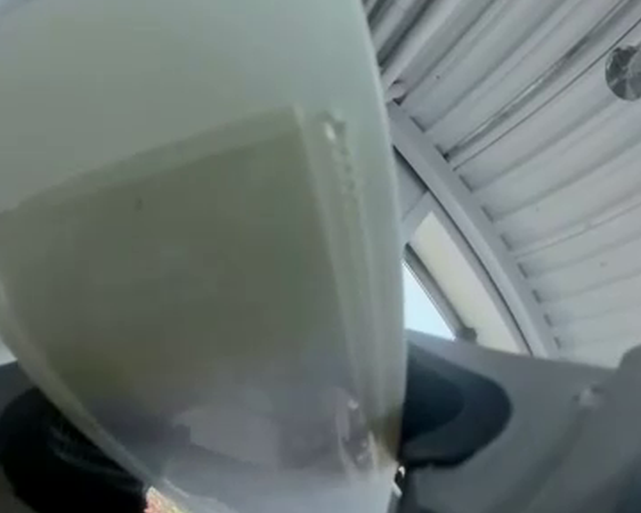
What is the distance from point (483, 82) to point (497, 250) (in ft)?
3.123

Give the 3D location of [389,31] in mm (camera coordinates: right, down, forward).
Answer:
(363, -953, 942)

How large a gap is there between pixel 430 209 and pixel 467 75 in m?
0.755

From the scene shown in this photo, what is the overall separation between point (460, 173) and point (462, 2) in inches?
37.65

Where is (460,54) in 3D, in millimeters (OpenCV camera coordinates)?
(790, -974, 1125)

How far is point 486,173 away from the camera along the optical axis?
1.499m

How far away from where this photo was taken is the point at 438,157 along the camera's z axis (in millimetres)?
1548

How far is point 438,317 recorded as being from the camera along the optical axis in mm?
1847

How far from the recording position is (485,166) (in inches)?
58.01

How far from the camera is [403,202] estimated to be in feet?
4.770

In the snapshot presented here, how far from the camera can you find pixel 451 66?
1199mm

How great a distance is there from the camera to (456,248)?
157.4 centimetres

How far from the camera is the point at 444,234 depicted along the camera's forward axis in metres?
1.570

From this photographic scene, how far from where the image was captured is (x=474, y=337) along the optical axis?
187.0cm

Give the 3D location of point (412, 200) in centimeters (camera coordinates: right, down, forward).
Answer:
(51.6, -29.5, 149.5)
